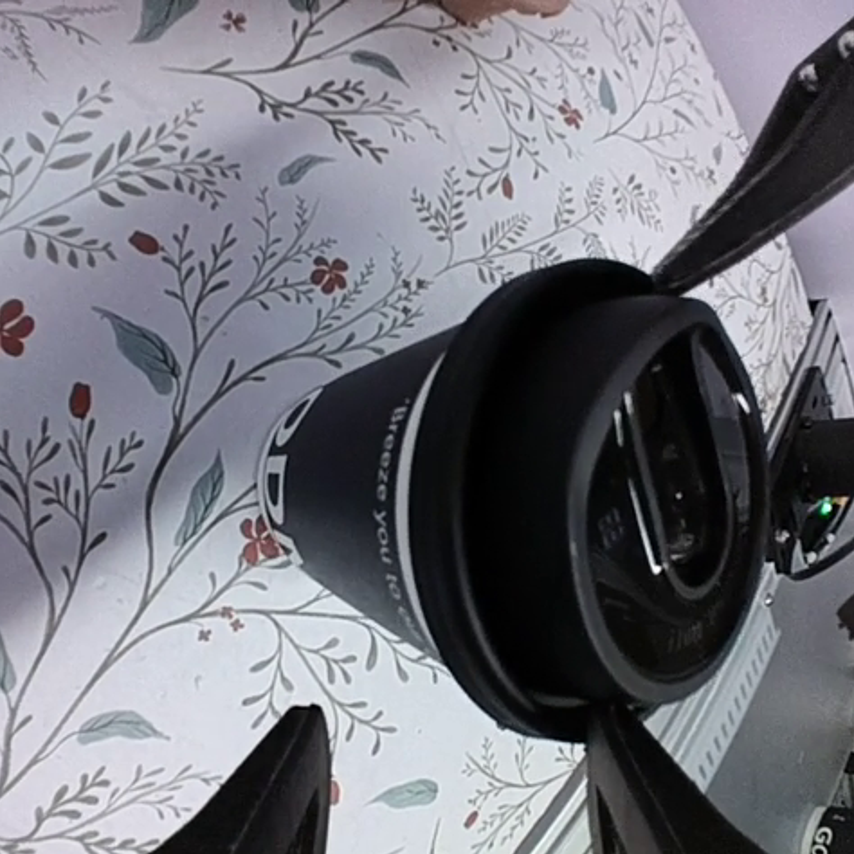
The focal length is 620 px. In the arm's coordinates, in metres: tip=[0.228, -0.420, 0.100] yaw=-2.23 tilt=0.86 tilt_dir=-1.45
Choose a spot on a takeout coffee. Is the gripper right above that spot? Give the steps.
Takeout coffee: pixel (554, 487)
Where the gripper would land: (246, 628)
Error right in the image: about -0.003 m
Error up in the image: about 0.042 m
Image right, in the arm's axes = (cos(yaw), sin(yaw)) = (cos(-2.23), sin(-2.23)) = (-0.612, -0.790)
Image up, in the arm's axes = (-sin(yaw), cos(yaw)) = (0.790, -0.612)
Move = error right * image right + error up * image up = -0.003 * (-0.612, -0.790) + 0.042 * (0.790, -0.612) = (0.035, -0.023) m
New position = tip + move = (0.228, -0.420) + (0.035, -0.023) = (0.263, -0.443) m
Distance to move = sqrt(0.035^2 + (-0.023)^2) = 0.042 m
Lined up (within 0.02 m)? 0.042 >= 0.02, so no
